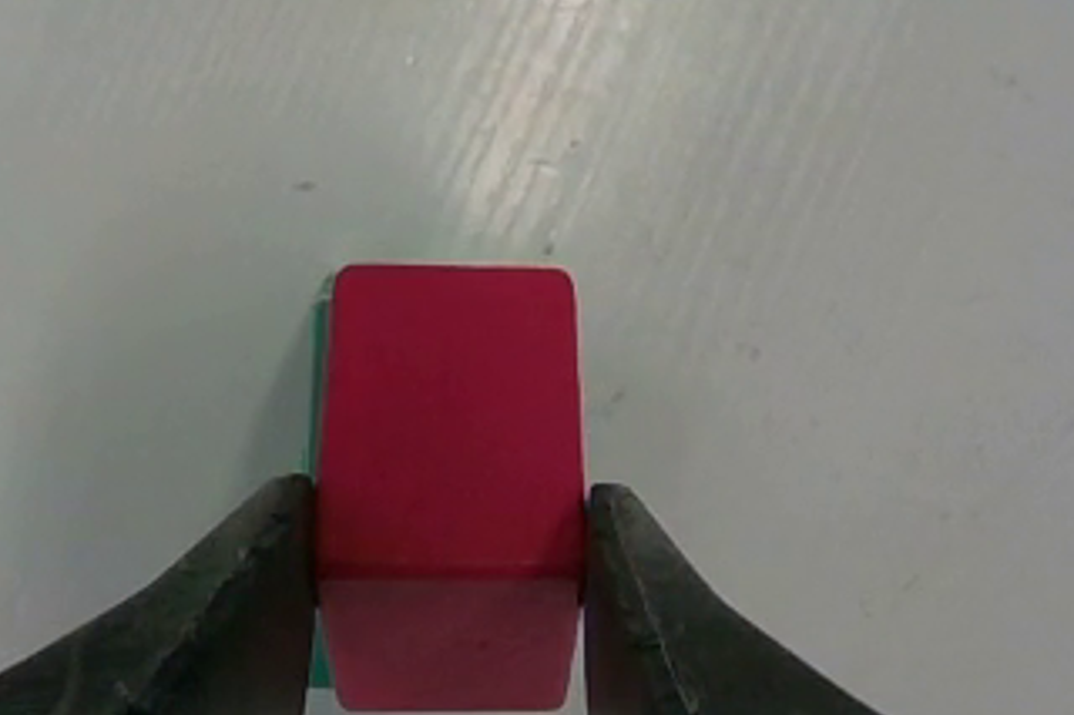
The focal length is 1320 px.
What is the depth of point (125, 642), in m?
0.096
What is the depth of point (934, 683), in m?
0.286
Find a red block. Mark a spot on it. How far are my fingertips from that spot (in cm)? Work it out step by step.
Where the fingertips would meet: pixel (447, 512), depth ~ 14.9 cm
Red block: pixel (451, 394), depth ~ 14.8 cm
Forward = object depth - fingertip depth = 14.8 - 14.9 = -0.1 cm
Right of the fingertips ~ 0.0 cm
Down from the fingertips ~ -1.3 cm
Total distance = sqrt(forward**2 + right**2 + down**2) = sqrt((-0.1)**2 + 0.0**2 + (-1.3)**2) = 1.3 cm
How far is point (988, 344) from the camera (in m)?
0.278
